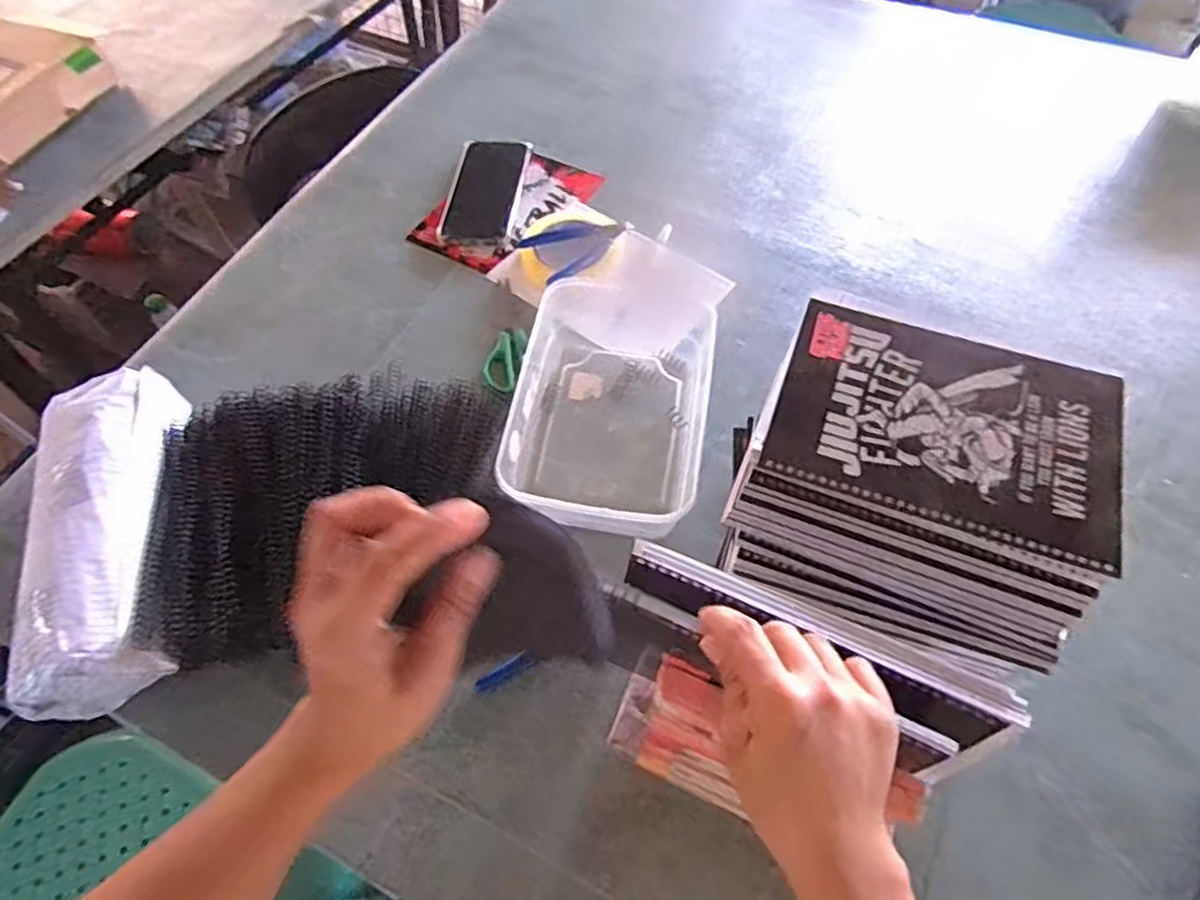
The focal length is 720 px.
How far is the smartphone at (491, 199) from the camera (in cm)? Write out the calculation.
Opposite edges: (499, 141), (470, 245)
True span across the line of sight ≈ 12.2 cm
Span in pixels = √((499 − 470)² + (245 − 141)²) = 108 px
Depth = focal length × true span / span in pixels = 720 × 12.2 / 108 = 81.3 cm
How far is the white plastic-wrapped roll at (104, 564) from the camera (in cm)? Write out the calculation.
Opposite edges: (106, 373), (88, 720)
True span across the line of sight ≈ 27.5 cm
Span in pixels = √((106 − 88)² + (720 − 373)²) = 347 px
Depth = focal length × true span / span in pixels = 720 × 27.5 / 347 = 57.1 cm
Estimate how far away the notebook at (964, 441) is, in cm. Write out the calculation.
Opposite edges: (777, 392), (1122, 486)
True span across the line of sight ≈ 21.9 cm
Span in pixels = √((1122 − 777)² + (486 − 392)²) = 358 px
Depth = focal length × true span / span in pixels = 720 × 21.9 / 358 = 44.0 cm
